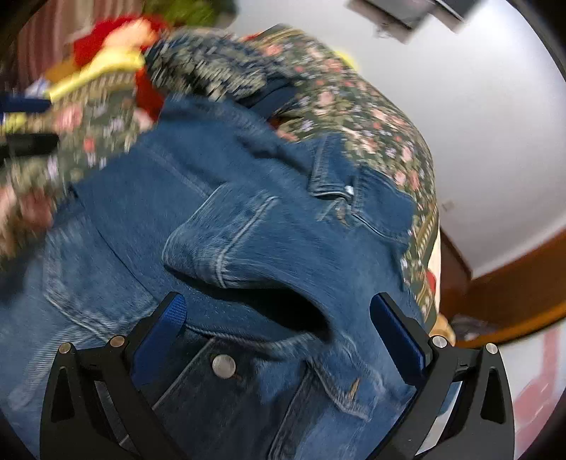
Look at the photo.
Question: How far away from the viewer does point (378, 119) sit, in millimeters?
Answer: That's 479 millimeters.

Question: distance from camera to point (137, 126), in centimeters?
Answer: About 24.2 centimeters.

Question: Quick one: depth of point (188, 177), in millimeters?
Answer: Depth: 191 millimeters.

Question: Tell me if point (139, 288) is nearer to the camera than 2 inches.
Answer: no

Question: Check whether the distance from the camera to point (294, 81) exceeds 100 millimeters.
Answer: yes

